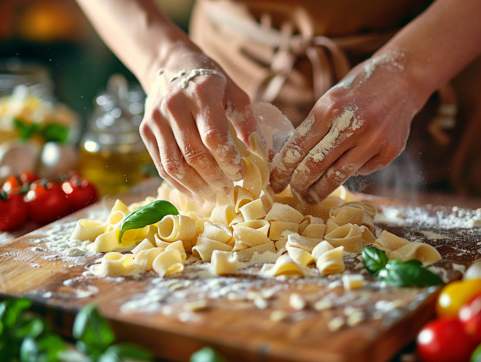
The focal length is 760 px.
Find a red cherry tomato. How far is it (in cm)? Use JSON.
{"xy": [47, 202], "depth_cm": 82.8}
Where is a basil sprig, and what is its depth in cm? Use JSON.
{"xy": [398, 269], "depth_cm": 58.0}
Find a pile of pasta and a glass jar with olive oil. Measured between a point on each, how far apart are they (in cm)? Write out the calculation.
Pile of pasta: at (246, 231), depth: about 66.0 cm
Glass jar with olive oil: at (115, 140), depth: about 93.8 cm
Offset across the image: about 18.5 cm
Depth offset = 93.8 - 66.0 = 27.8 cm
Straight-line distance = sqrt(offset across the image^2 + depth offset^2) = sqrt(18.5^2 + 27.8^2) = 33.4 cm
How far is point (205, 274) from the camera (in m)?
0.620
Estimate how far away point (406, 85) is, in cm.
70.7
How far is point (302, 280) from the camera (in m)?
0.602
